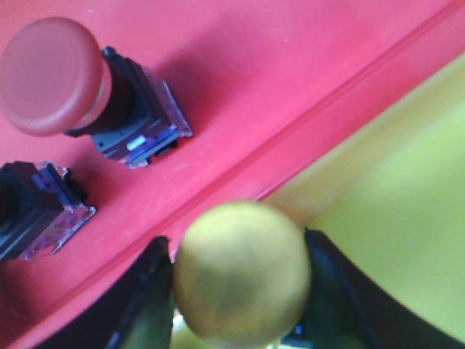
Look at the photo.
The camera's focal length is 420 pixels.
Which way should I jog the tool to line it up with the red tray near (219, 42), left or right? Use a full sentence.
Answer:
Measured against the claw, the red tray near (219, 42) lies left.
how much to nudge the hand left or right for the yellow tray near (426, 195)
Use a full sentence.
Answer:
For the fingers to line up with the yellow tray near (426, 195), the hand should shift 7.2cm right.
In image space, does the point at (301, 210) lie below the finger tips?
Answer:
No.
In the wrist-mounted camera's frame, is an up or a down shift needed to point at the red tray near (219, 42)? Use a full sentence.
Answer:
Pointing the TCP at the red tray near (219, 42) means moving it in the image up.
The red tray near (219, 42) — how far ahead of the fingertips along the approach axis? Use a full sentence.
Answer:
The red tray near (219, 42) lies ahead of the gripper tips, along the gripper axis, by 10.8cm.
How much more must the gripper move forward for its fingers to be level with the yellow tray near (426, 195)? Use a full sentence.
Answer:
The forward distance from the fingertips along the approach axis to the yellow tray near (426, 195) is 5.3cm.
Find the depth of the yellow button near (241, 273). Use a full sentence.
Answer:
The camera is separated from the yellow button near (241, 273) by 9.8cm.
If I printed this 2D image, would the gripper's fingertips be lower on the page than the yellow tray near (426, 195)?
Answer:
Yes.
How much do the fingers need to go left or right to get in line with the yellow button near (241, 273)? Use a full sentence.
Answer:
The left/right gap between the gripper fingers and the yellow button near (241, 273) measures 0.1cm left.
